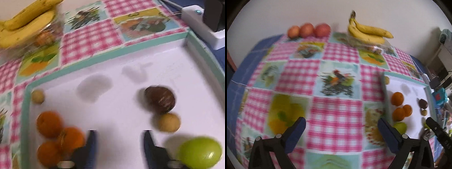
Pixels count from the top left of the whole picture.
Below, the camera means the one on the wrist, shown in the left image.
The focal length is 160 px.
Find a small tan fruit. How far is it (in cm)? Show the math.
Pixel: (168, 122)
Edges: (169, 112), (169, 133)
Apparent size = 133 - 112 = 21 px
Physical size ≈ 2.4 cm
Depth = focal length · physical size / apparent size = 160 · 2.4 / 21 = 18.3 cm
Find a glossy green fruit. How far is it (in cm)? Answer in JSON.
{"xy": [200, 153], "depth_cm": 13.8}
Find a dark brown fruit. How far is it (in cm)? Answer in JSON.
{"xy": [159, 100], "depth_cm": 18.3}
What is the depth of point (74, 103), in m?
0.239
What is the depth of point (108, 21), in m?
0.353
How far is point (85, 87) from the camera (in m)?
0.250
